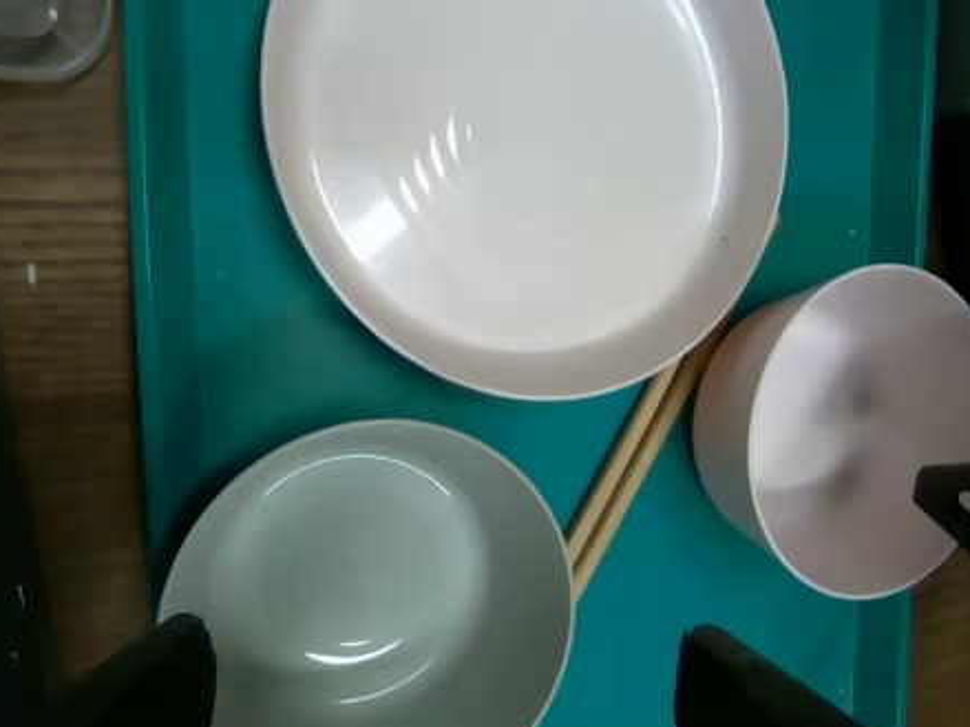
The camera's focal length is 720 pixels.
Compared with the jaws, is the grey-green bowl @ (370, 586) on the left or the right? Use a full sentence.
With respect to the fingers, the grey-green bowl @ (370, 586) is located on the left.

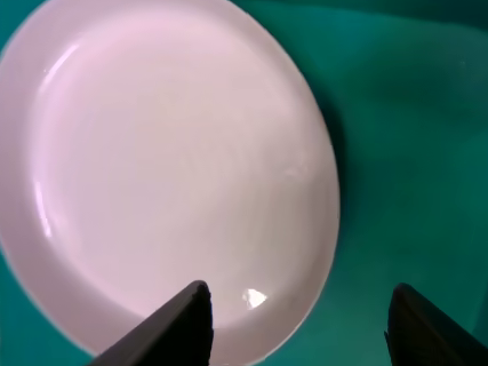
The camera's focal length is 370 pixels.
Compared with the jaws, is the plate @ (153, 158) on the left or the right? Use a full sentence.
With respect to the fingers, the plate @ (153, 158) is located on the left.

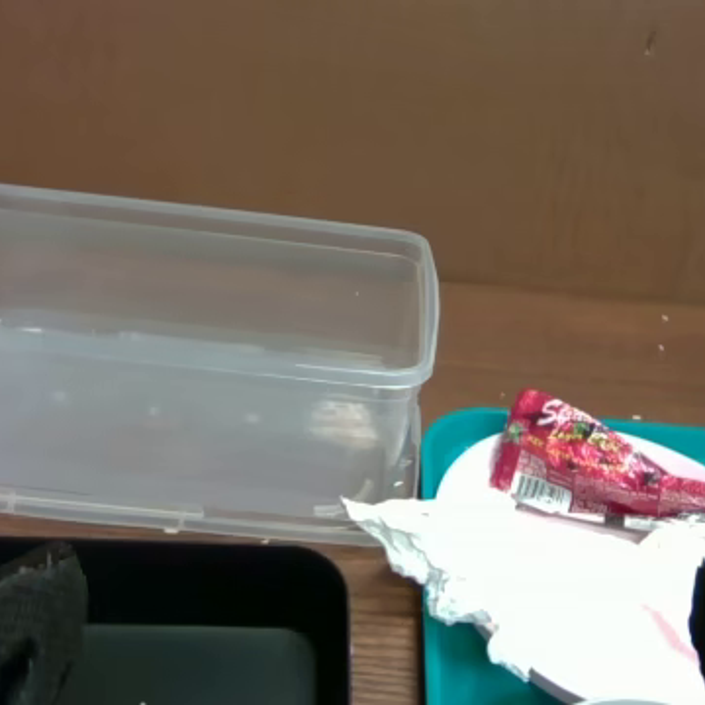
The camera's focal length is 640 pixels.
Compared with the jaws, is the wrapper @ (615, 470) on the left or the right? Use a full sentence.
With respect to the fingers, the wrapper @ (615, 470) is located on the right.

